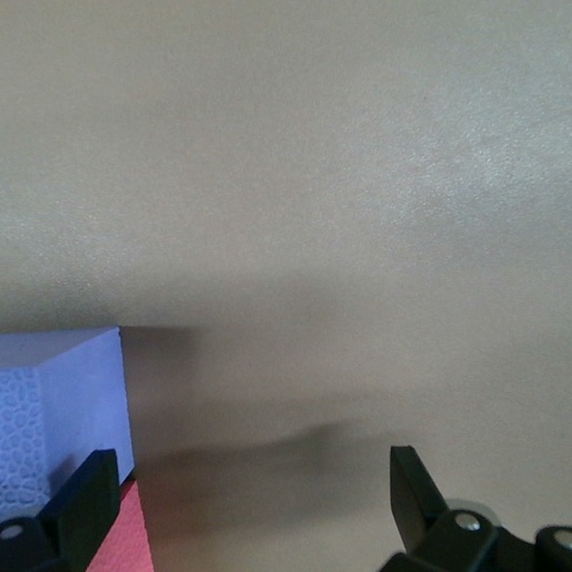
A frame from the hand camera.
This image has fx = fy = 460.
Moving straight along its axis, the tool tip reaches the level of the pink block at pixel (124, 551) after 12 mm.
With respect to the fingers, the purple block at pixel (5, 411) is located on the left.
To line up with the pink block at pixel (124, 551), the gripper must shift left.
In the tool frame, the up-or-down offset from the tool line to the pink block at pixel (124, 551) is 46 mm down.
